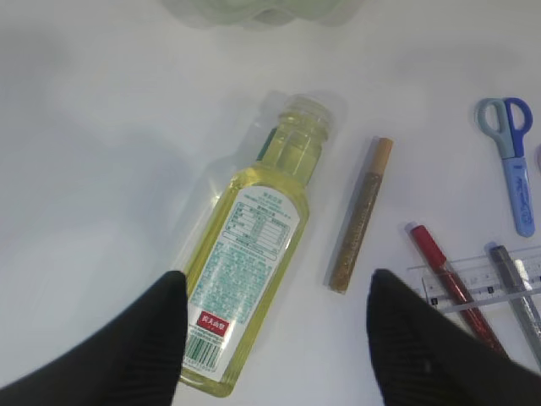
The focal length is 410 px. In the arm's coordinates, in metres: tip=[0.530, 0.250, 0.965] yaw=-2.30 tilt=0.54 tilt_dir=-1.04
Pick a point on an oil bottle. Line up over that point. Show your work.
Oil bottle: pixel (254, 271)
Where the gripper would land: (234, 272)
Offset right in the picture ≈ 0.013 m
Offset up in the picture ≈ 0.001 m
Picture right, in the arm's axes = (cos(yaw), sin(yaw)) = (cos(-2.30), sin(-2.30)) = (-0.666, -0.746)
Picture up, in the arm's axes = (-sin(yaw), cos(yaw)) = (0.746, -0.666)
Move = offset right × picture right + offset up × picture up = 0.013 × (-0.666, -0.746) + 0.001 × (0.746, -0.666) = (-0.008, -0.010) m
Goal = tip + move = (0.530, 0.250) + (-0.008, -0.010) = (0.522, 0.240) m
Distance to move = √((-0.008)² + (-0.010)²) = 0.013 m
Already lined up (within 0.02 m)? 0.013 < 0.02, so yes
